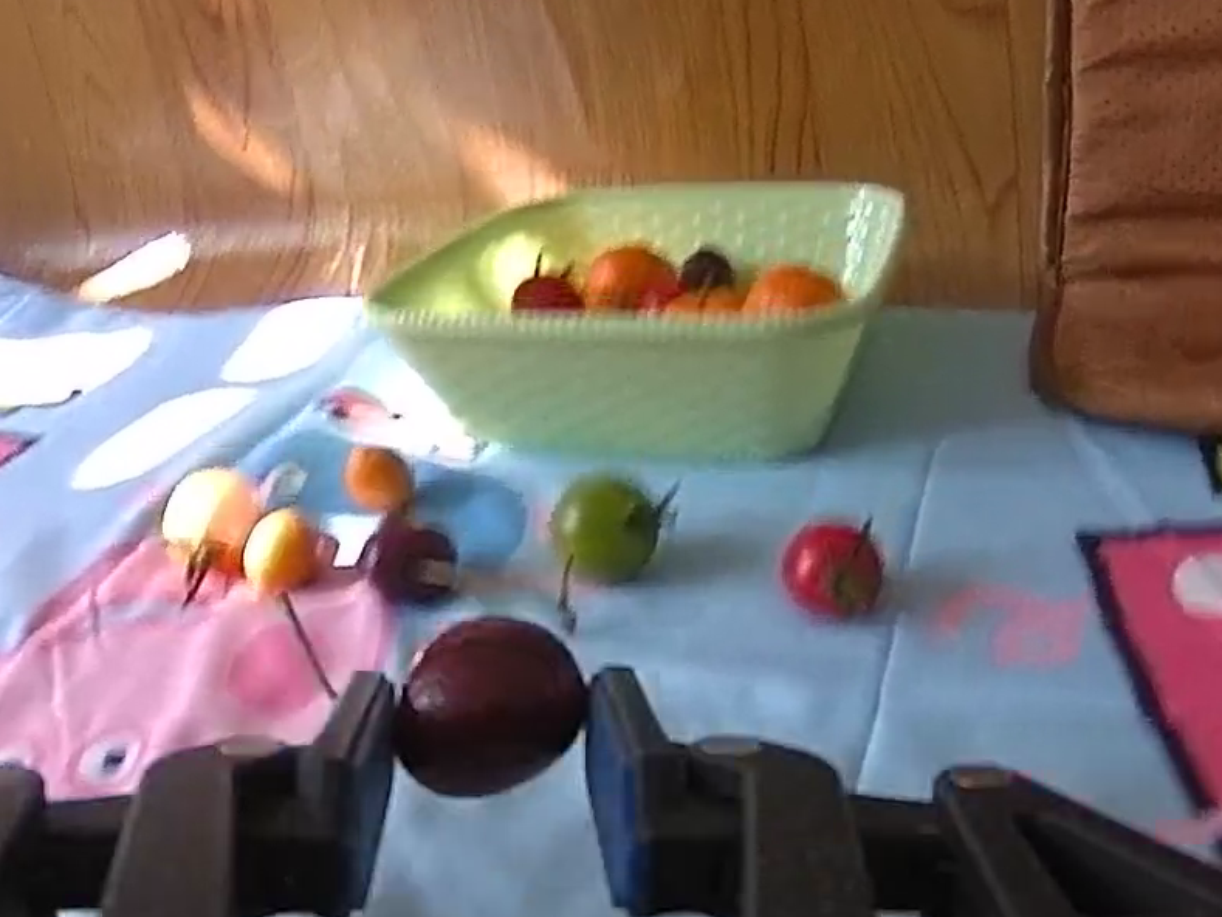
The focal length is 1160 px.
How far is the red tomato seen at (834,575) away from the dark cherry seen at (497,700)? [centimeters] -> 15.1 cm
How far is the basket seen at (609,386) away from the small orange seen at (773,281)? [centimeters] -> 6.4 cm
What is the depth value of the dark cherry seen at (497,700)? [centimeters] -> 13.7 cm
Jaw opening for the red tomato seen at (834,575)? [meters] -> 0.026 m
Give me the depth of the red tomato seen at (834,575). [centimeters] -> 26.4 cm
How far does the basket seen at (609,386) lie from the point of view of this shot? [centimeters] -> 35.3 cm
